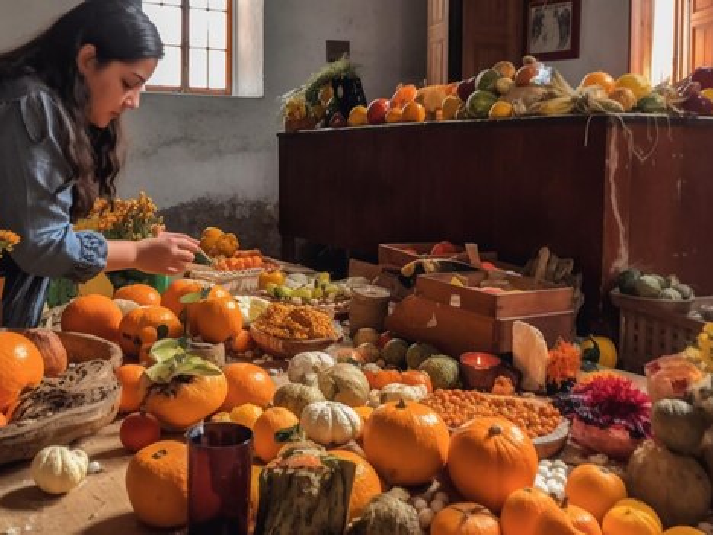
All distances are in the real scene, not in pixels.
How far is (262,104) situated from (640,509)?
6639 mm

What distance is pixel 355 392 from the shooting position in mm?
1639

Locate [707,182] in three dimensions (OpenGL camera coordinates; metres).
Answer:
(1.23, 0.30, -3.15)

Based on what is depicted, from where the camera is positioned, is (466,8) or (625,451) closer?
(625,451)

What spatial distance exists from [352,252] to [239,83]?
3.01 metres

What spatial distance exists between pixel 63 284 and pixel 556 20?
5.92 m

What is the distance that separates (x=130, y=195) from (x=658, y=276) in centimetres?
502

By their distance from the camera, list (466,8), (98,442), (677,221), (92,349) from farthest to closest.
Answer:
(466,8)
(677,221)
(92,349)
(98,442)

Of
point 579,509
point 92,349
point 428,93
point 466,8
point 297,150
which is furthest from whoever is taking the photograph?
point 466,8

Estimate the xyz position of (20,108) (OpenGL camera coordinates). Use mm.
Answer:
(-734, 346, -1904)

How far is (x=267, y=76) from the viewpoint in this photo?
24.6 feet

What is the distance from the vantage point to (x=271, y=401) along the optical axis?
5.44 ft

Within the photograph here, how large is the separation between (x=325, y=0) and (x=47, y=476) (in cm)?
695

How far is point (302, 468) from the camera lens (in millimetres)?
1108

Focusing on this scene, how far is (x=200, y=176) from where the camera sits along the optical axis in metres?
7.33

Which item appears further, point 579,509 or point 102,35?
point 102,35

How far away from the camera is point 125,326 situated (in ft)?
6.52

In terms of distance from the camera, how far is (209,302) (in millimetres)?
2019

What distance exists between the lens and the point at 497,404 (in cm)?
162

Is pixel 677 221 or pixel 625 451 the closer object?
pixel 625 451

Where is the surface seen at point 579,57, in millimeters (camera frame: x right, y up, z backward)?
(1886, 1779, -7573)

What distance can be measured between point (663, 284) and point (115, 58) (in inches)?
71.1

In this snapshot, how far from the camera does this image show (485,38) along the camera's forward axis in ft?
25.8
